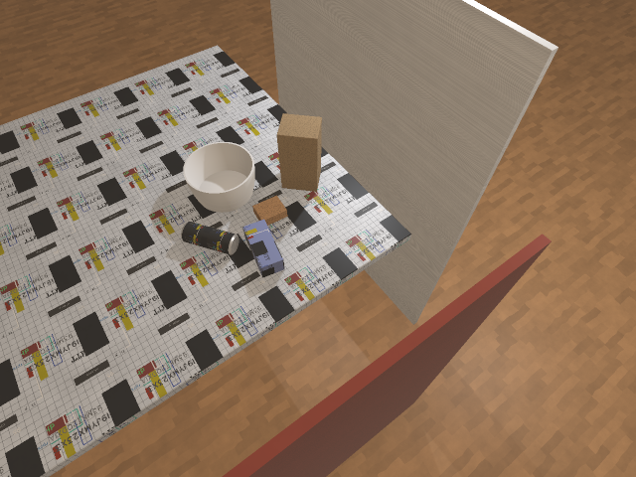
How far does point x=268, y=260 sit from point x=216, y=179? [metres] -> 0.343 m
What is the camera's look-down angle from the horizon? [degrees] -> 56°
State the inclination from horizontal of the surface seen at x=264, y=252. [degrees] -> 0°
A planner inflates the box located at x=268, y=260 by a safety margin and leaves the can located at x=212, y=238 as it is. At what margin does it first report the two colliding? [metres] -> 0.017 m
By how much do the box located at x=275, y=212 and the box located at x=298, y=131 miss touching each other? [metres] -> 0.051 m
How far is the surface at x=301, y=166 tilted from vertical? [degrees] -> 0°
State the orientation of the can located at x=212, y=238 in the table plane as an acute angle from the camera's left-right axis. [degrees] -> 18°
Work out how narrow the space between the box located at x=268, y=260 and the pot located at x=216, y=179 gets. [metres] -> 0.084 m
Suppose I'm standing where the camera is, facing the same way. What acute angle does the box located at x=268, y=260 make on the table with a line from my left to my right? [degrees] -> 66°
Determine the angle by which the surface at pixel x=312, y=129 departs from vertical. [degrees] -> 89°
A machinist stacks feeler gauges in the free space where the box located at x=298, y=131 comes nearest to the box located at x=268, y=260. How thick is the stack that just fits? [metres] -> 0.147 m
